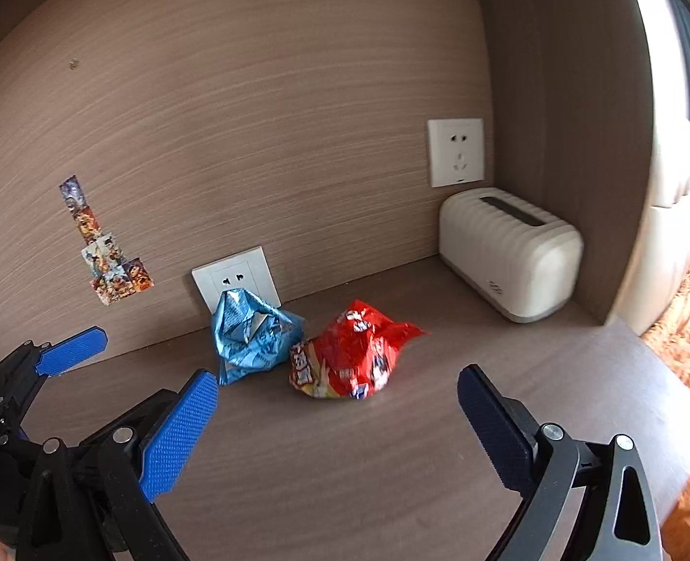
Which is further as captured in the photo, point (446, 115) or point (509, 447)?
point (446, 115)

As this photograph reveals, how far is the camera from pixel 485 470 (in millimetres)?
166

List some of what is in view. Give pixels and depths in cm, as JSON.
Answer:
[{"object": "blue snack wrapper", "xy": [253, 335], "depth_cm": 24.9}, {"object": "cream ribbed tissue box", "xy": [508, 262], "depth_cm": 25.4}, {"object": "red snack wrapper", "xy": [348, 354], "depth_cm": 22.3}]

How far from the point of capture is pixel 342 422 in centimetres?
22.3

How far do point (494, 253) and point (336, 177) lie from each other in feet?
0.60

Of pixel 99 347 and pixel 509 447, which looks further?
pixel 99 347

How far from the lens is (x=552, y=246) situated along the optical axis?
0.23 meters

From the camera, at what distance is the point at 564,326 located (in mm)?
256

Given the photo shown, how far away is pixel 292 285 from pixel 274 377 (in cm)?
12.3

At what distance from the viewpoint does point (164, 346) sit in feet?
1.08

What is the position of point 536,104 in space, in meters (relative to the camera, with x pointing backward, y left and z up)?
(-0.242, -0.217, 0.200)

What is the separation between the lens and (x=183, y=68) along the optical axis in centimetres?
19.6

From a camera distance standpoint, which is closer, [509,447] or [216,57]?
[509,447]

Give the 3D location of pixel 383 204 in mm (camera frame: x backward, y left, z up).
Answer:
(-338, -45, 89)

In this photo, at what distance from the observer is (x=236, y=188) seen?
278 mm

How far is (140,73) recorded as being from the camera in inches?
7.11

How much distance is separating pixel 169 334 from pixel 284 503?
10.43 inches

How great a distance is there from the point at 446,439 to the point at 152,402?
0.658 ft
